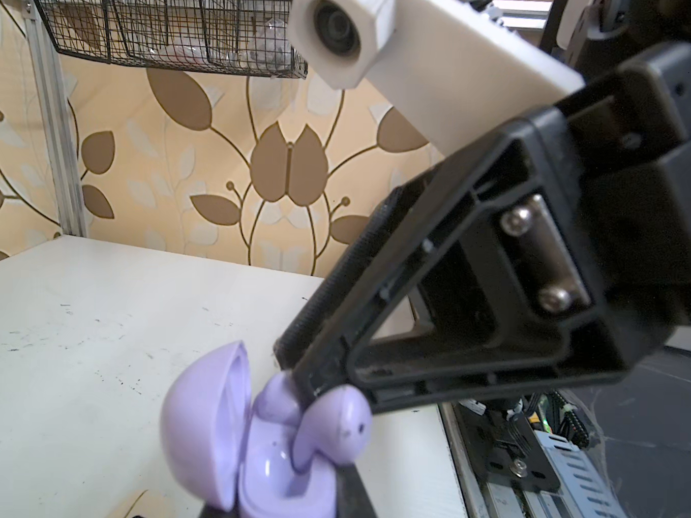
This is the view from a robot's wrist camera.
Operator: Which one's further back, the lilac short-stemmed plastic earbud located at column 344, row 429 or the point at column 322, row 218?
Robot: The point at column 322, row 218
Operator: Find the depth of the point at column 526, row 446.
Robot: About 34.6 cm
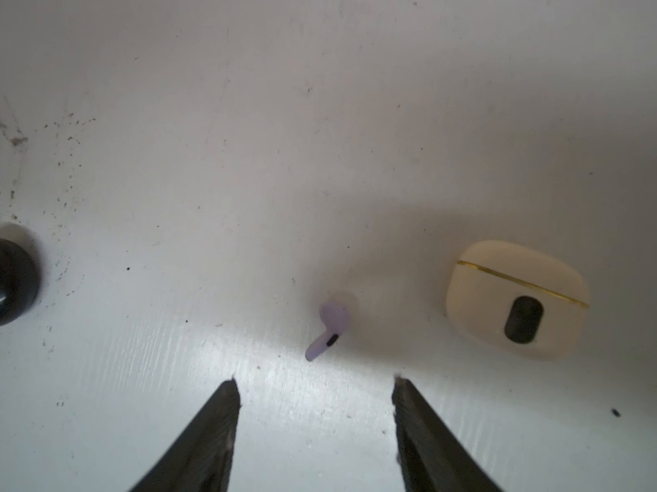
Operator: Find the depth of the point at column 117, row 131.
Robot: About 15.6 cm
